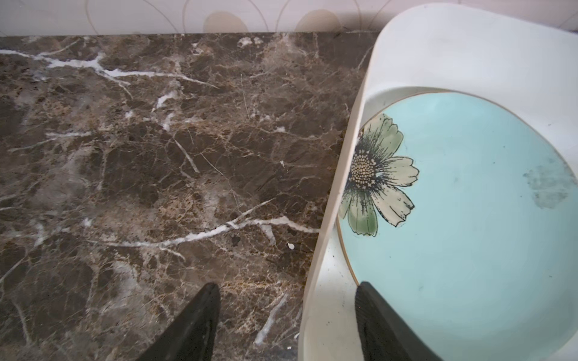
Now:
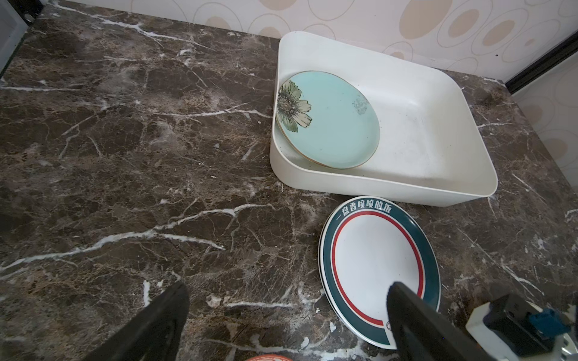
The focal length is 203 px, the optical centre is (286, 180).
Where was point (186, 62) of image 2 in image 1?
[166, 123]
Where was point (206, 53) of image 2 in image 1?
[201, 94]
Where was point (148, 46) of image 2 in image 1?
[109, 99]
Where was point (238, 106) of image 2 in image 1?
[252, 212]
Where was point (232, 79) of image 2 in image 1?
[243, 147]
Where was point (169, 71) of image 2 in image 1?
[138, 148]
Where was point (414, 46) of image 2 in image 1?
out of view
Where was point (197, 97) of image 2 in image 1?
[180, 200]
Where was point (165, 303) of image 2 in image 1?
on the gripper
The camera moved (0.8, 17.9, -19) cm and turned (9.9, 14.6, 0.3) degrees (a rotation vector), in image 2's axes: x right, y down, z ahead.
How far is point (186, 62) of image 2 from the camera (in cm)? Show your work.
Match in image 1: (166, 123)
Lens distortion: small, but non-square pixels can throw off triangulation
Depth ≈ 36.7 cm
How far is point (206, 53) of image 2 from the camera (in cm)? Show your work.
Match in image 1: (201, 94)
Lens distortion: small, but non-square pixels can throw off triangulation
Depth ≈ 38.7 cm
